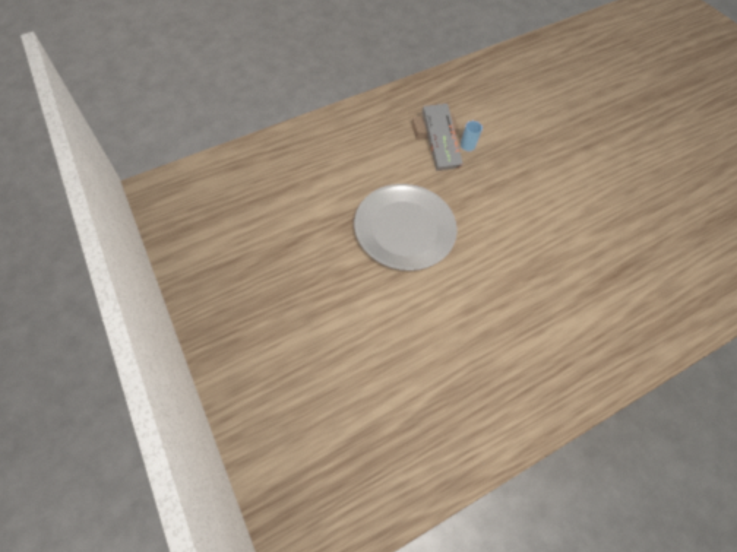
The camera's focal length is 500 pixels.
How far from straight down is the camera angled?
Roughly 27°
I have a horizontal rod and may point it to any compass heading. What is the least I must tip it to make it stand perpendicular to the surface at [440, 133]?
Roughly 76°
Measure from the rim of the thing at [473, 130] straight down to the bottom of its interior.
Roughly 6 cm
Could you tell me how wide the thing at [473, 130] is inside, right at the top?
Roughly 4 cm
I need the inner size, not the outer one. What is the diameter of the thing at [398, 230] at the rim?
Roughly 21 cm
